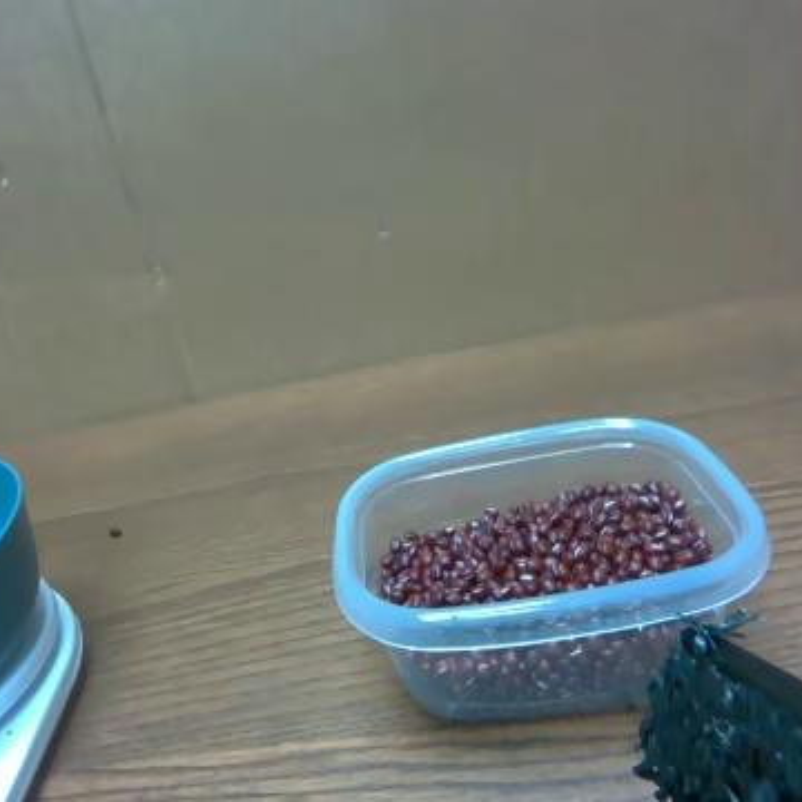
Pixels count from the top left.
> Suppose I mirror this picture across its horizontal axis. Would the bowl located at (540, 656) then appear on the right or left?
right
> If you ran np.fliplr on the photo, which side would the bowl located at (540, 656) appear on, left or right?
left
